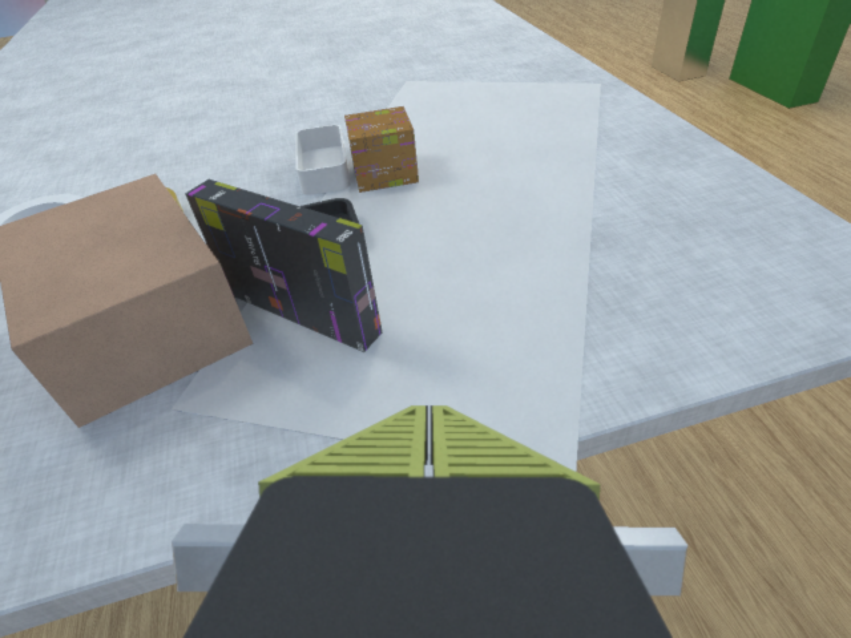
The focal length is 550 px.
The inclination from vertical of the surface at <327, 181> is 0 degrees.
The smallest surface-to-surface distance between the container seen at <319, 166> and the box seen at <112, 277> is 0.148 m.
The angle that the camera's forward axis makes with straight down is 47 degrees.
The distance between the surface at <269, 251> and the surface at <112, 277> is 0.117 m.
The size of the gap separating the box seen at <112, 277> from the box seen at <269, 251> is 0.006 m.
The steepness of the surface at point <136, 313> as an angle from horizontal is 90 degrees.
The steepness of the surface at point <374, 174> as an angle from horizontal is 90 degrees.
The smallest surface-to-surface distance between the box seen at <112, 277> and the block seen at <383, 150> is 0.200 m.
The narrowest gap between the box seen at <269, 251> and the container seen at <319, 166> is 0.162 m.
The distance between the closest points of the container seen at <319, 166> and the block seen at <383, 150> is 0.007 m.
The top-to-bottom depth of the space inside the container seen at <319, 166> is 0.030 m.
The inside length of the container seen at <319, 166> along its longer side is 0.115 m.
